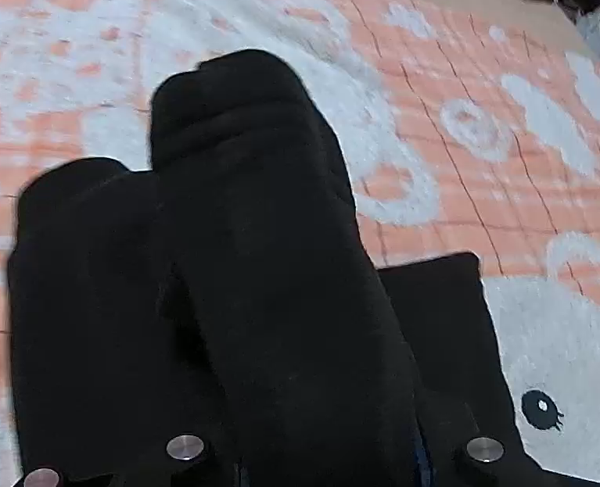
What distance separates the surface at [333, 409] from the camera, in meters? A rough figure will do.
about 0.08 meters
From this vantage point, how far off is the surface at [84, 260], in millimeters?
about 192 millimeters
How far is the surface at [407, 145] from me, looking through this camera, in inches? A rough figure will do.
about 13 inches
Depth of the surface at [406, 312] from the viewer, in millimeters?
about 222 millimeters
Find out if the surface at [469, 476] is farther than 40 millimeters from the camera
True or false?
true
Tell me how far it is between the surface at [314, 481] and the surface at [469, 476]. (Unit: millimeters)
about 26 millimeters
